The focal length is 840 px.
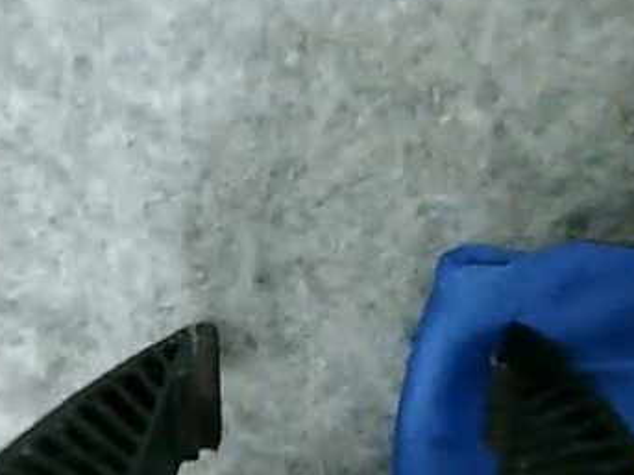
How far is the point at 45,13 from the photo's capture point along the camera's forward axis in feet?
0.326

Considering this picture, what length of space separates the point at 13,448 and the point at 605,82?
8.5 centimetres

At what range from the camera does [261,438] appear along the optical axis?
130 mm

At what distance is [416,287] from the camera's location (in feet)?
0.395

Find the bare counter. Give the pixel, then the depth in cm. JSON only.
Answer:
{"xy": [48, 58], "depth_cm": 10.2}

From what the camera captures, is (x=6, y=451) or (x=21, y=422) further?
(x=21, y=422)

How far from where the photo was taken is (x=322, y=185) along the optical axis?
113 millimetres

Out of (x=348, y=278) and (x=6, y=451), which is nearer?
(x=6, y=451)

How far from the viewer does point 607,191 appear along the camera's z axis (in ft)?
0.381

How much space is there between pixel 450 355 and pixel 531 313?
1.2 centimetres

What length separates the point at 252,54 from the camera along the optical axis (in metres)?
0.104

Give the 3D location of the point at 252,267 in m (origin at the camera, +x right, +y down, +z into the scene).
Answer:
(-0.009, 0.004, 0.117)

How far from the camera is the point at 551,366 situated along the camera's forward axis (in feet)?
0.372

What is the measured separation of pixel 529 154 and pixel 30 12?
6.6 centimetres

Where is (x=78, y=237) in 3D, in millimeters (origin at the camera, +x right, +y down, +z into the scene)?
(-33, 0, 113)

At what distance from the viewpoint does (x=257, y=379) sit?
0.412ft

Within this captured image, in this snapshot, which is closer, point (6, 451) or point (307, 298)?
point (6, 451)

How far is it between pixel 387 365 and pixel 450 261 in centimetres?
2.0
